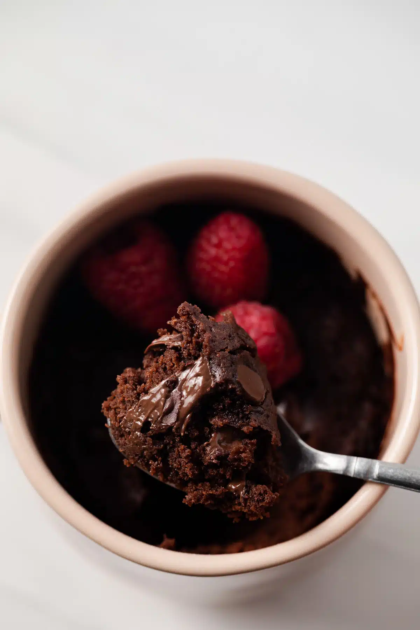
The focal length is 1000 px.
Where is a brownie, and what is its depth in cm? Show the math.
Position in the image: (310, 398)
Edges: (36, 441), (391, 348)
Size in pixels = sqrt((391 - 36)^2 + (441 - 348)^2) = 367 px
Real size ≈ 8.1 cm
Depth = focal length * real size / size in pixels = 1000 * 8.1 / 367 = 22.1 cm
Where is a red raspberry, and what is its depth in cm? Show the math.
Position in the image: (134, 276)
Edges: (113, 232), (161, 326)
Size in pixels = sqrt((161 - 113)^2 + (326 - 232)^2) = 106 px
Real size ≈ 2.3 cm
Depth = focal length * real size / size in pixels = 1000 * 2.3 / 106 = 21.7 cm
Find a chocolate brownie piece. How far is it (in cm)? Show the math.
Position in the image: (201, 415)
Edges: (163, 330), (248, 518)
Size in pixels = sqrt((248 - 163)^2 + (518 - 330)^2) = 206 px
Real size ≈ 3.9 cm
Depth = focal length * real size / size in pixels = 1000 * 3.9 / 206 = 18.9 cm
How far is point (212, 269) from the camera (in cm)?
22.0
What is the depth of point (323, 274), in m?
0.224
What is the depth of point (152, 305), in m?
0.221
